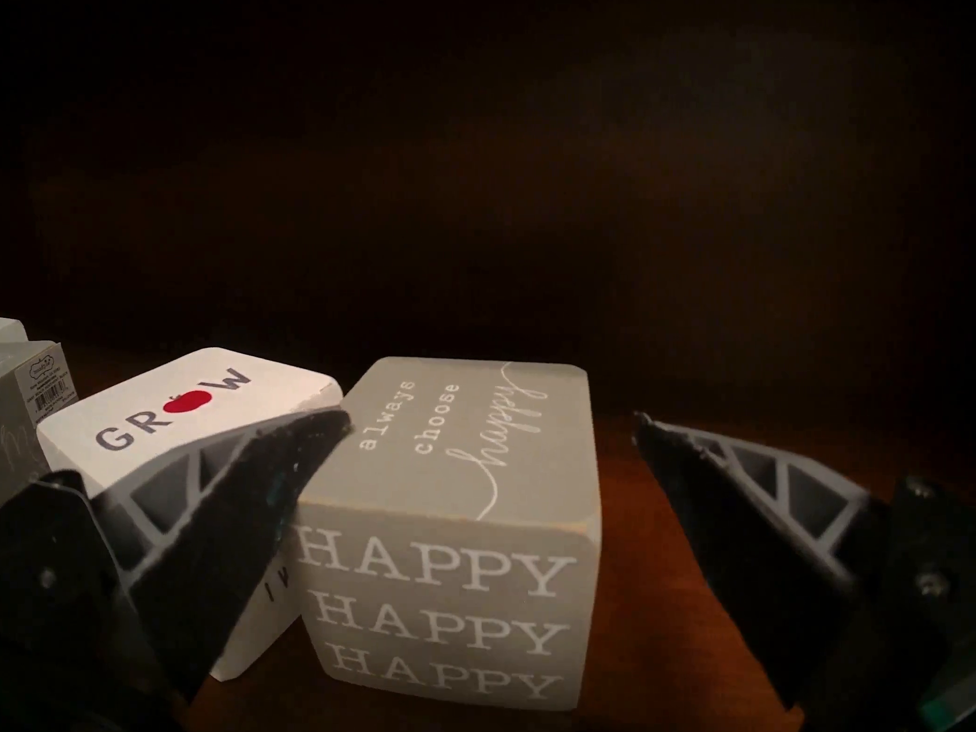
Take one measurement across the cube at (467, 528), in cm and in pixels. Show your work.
Real size ≈ 6.0 cm
Edges: (297, 512), (600, 542)
Size in the image = sqrt((600 - 297)^2 + (542 - 512)^2) = 304 px
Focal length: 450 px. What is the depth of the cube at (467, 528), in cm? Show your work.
Distance from the camera = focal length * real size / size in the image = 450 * 6.0 / 304 = 8.9 cm
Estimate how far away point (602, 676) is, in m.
0.115
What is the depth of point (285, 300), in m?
0.360
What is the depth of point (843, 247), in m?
0.242
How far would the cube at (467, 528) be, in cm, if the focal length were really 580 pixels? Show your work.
Distance from the camera = focal length * real size / size in the image = 580 * 6.0 / 304 = 11.4 cm
